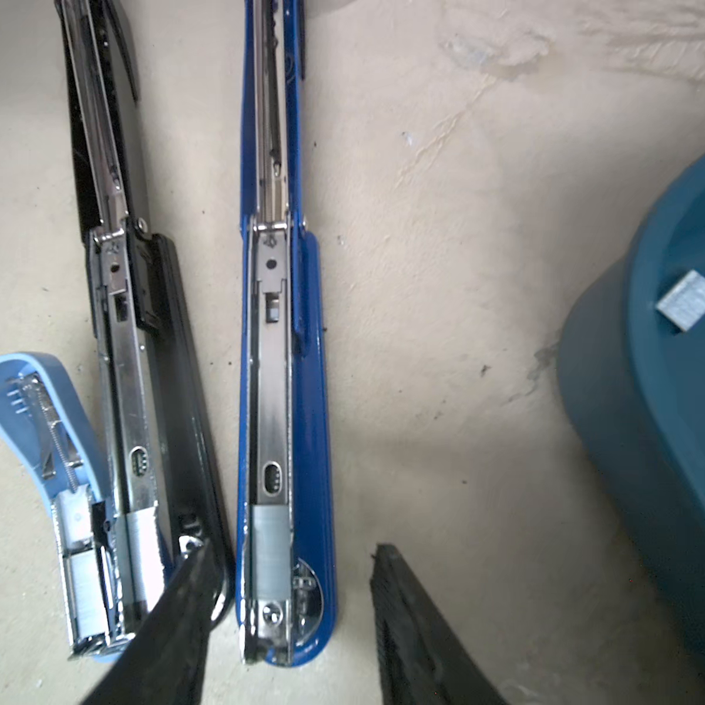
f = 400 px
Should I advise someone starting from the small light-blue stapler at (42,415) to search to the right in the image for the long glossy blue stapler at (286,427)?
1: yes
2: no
1: yes
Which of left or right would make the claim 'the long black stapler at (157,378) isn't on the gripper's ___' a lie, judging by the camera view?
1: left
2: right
1: left
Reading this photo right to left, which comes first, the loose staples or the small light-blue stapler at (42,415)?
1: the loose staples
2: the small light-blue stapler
1: the loose staples
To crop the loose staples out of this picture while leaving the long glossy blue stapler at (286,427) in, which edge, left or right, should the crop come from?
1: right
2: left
1: right
